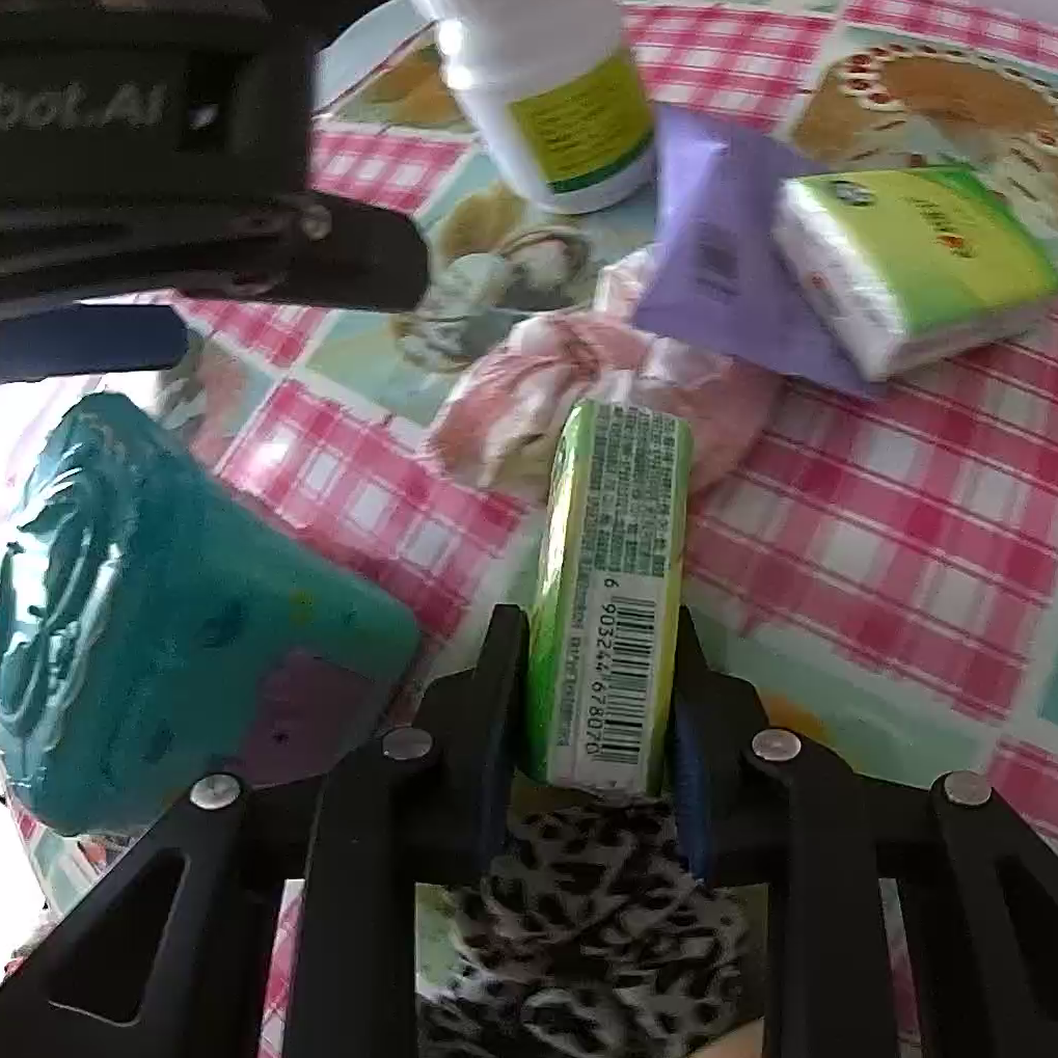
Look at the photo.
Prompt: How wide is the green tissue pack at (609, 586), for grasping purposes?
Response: about 0.022 m

